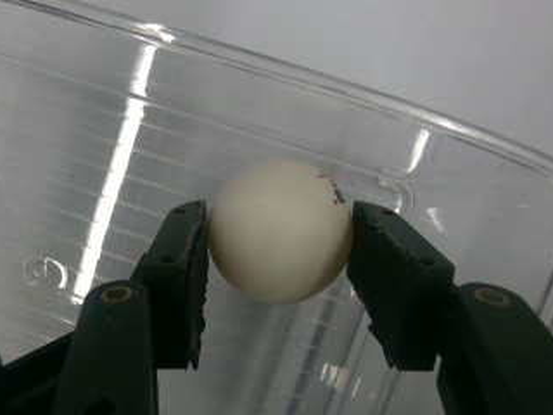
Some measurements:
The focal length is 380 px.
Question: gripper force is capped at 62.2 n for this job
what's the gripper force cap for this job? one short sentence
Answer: the gripper force cap is 62.2 n.

Question: In terms of distance from the camera, by what margin does the spot at pixel <540, 144> exceed the ping-pong ball at <279, 229>?
Answer: About 7.3 cm.

Question: How far away does the spot at pixel <128, 134> sit from the point where this was shot?
Answer: Estimated at 14.5 cm.

Question: Estimate the camera's range to the spot at pixel <45, 322>.
Answer: Looks like 15.1 cm.

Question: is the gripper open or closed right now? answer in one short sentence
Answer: it's closed on the ball.

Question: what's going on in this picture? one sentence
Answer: two black gripper fingers are holding a white ball with small printed marks over a clear plastic container.

Question: What distance is the spot at pixel <296, 225> from the camera at?
Answer: The spot at pixel <296, 225> sits about 8.0 cm away.

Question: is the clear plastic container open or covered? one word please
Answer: open

